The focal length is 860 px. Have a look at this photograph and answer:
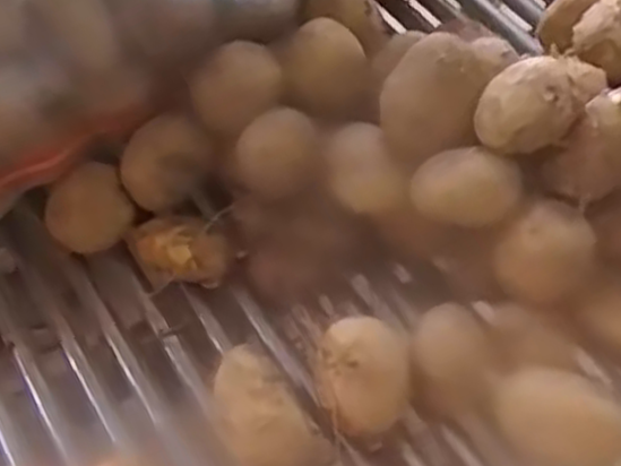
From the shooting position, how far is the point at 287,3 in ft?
2.059

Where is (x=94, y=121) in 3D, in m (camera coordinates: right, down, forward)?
(-0.154, -0.080, 0.607)

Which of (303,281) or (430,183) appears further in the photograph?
(303,281)

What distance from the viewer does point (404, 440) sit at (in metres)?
0.554

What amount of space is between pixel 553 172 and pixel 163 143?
25.9 cm

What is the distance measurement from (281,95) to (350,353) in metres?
0.196

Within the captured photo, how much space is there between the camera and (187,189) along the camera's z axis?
63.9 cm

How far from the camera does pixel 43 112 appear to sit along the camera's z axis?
1.898 ft

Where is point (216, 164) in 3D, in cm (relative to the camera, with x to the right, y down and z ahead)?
(-7.0, -5.1, 64.0)

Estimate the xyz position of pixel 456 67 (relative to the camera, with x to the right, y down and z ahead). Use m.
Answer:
(0.089, -0.102, 0.541)

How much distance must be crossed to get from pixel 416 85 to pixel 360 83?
0.220 feet

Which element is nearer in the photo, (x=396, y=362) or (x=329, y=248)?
(x=396, y=362)

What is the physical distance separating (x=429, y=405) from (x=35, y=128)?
32.0 cm

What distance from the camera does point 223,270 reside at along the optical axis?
24.11 inches

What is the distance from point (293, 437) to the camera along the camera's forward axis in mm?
525

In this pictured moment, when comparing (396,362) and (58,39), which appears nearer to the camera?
(396,362)

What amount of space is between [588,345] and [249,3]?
1.078 feet

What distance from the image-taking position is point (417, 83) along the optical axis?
0.552 meters

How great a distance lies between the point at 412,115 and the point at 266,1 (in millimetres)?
146

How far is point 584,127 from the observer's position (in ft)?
1.755

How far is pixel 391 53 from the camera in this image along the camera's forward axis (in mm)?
600
